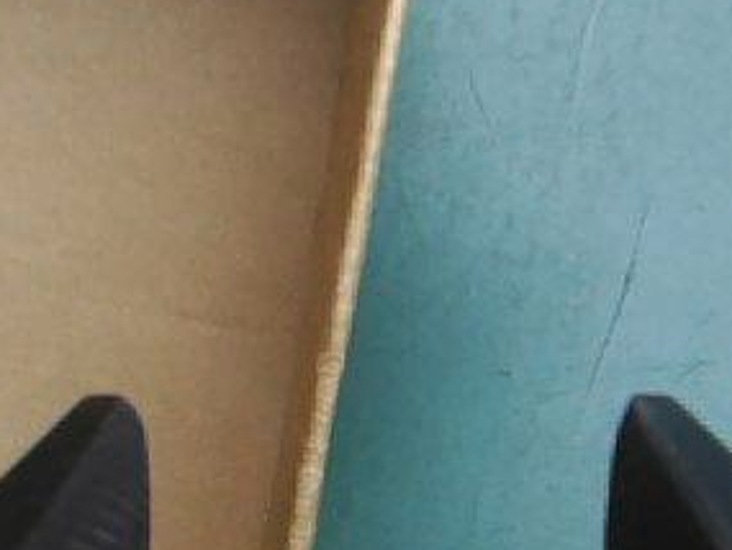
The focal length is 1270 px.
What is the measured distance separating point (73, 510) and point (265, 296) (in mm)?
196

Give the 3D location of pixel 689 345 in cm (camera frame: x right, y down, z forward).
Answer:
(7.5, 1.6, 29.6)

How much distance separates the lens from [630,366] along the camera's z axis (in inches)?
11.67

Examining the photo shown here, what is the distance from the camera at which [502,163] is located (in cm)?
29.4

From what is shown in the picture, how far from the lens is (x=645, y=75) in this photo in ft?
0.966

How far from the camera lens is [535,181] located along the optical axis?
29.5 centimetres

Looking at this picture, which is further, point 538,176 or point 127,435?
point 538,176

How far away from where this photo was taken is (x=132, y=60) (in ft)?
0.956

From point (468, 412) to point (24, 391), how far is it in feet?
0.333

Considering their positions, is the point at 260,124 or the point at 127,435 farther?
the point at 260,124

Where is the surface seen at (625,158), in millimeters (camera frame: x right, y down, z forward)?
(60, -27, 295)

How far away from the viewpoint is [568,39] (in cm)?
29.4

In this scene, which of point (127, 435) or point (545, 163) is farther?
point (545, 163)

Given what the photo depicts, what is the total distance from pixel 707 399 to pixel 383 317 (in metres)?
0.077

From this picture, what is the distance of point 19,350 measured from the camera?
0.293m

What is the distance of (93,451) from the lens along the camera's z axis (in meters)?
0.106

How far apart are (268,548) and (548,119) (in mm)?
114

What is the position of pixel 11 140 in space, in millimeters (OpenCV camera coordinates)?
(-82, -31, 291)

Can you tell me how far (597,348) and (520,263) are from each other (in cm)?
2.6

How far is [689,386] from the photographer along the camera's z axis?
0.974 feet

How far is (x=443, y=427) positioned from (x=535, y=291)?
38mm
